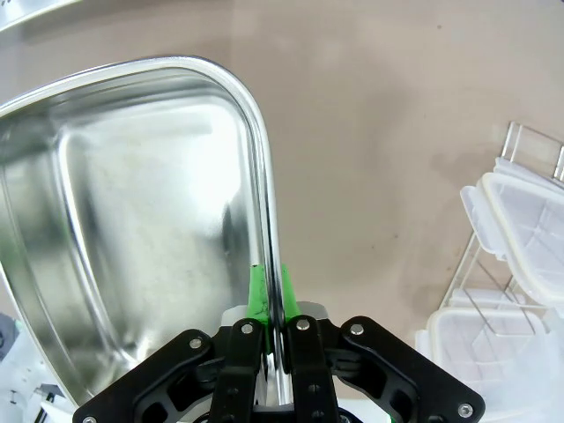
> How far is the spot at (280, 184) from where the picture was taken?
A. 12 inches B. 22 inches
A. 12 inches
> How far is the spot at (330, 165) from where the picture was taken?
A. 19 inches B. 55 inches C. 33 inches D. 11 inches
D. 11 inches
> How far is the spot at (301, 194) from where the picture was taken?
A. 12 inches B. 23 inches
A. 12 inches
